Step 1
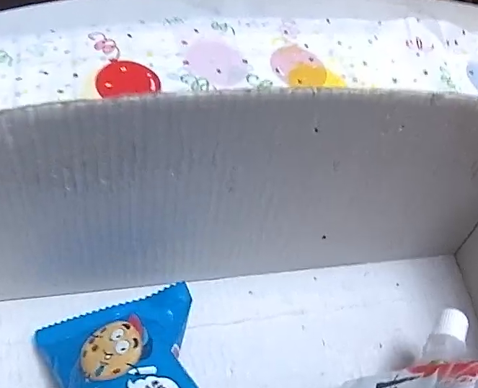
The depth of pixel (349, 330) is 247 mm.
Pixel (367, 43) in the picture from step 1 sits 403 mm from the camera.
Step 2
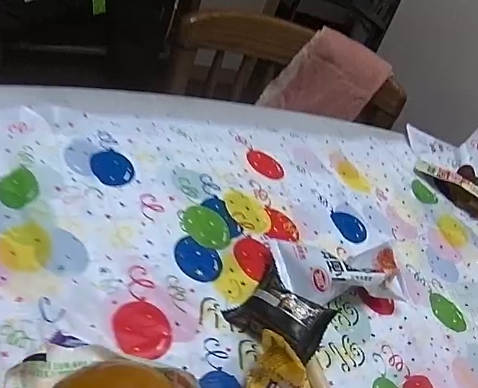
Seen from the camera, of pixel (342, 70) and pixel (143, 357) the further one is pixel (342, 70).
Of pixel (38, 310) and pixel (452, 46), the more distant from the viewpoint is pixel (452, 46).
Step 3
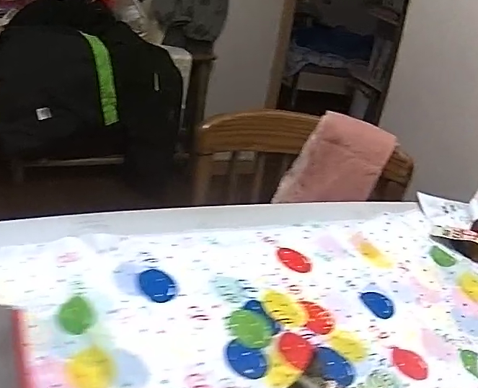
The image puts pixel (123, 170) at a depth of 2149 mm.
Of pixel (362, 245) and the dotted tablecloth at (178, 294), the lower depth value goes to the dotted tablecloth at (178, 294).
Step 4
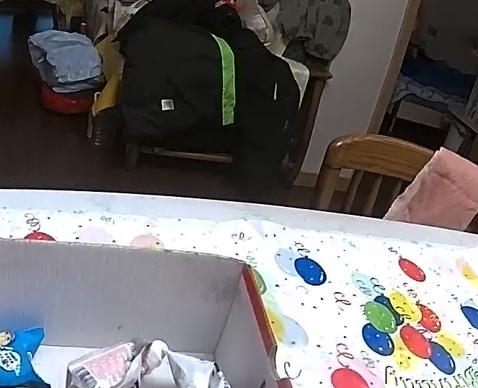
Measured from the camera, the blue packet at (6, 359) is 352 mm away.
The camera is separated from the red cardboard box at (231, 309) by 449 mm.
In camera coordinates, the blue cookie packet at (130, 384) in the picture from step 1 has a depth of 173 mm.
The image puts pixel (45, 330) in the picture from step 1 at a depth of 206 mm.
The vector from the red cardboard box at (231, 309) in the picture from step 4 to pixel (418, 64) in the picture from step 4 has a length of 3847 mm.
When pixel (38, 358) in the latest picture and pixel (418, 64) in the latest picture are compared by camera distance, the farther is pixel (418, 64) in the latest picture.
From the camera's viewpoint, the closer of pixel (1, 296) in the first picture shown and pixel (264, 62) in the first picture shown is pixel (1, 296) in the first picture shown.
